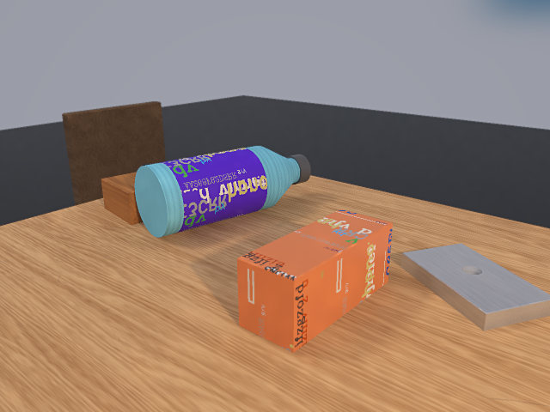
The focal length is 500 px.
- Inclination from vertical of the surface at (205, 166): 60°
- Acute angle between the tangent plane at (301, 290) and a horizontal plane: 90°
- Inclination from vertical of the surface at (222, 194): 7°
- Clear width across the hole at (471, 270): 13 millimetres
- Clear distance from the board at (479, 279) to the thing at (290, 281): 22 millimetres
